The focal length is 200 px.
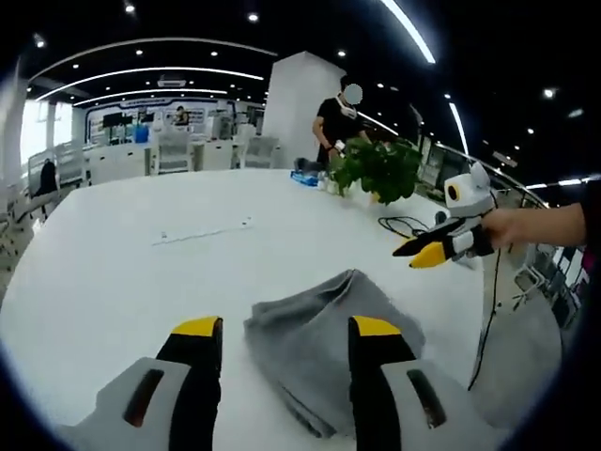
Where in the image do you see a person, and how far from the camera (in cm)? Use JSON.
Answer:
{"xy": [340, 117], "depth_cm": 142.0}

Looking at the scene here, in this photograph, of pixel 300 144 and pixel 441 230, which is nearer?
pixel 441 230

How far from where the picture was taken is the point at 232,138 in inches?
114.77

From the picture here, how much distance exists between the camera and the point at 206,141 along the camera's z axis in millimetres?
2374

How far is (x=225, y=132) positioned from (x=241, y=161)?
936mm

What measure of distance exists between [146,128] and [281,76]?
2.700 metres

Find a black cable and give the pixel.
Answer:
(404,223)

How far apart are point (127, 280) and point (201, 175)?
70.3 cm

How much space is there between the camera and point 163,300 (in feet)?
0.762

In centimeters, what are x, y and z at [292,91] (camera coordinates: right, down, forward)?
(-1.2, -241.9, 290.8)

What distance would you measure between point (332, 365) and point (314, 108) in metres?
3.708

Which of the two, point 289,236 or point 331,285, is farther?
point 289,236

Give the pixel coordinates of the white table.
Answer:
(113, 282)

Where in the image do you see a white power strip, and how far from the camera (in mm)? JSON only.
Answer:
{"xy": [202, 232], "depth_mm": 415}

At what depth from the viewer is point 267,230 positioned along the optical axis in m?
0.478

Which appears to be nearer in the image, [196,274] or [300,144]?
[196,274]

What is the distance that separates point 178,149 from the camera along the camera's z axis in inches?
83.57

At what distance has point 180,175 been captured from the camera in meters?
0.797

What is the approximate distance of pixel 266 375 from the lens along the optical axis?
0.176m

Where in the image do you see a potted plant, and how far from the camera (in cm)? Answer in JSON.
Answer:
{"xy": [376, 167], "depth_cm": 66.3}

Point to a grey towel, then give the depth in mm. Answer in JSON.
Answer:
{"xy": [324, 343], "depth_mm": 185}

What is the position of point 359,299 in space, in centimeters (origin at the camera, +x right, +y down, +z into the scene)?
(8.5, 9.0, 23.6)

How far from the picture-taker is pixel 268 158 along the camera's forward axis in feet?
9.425
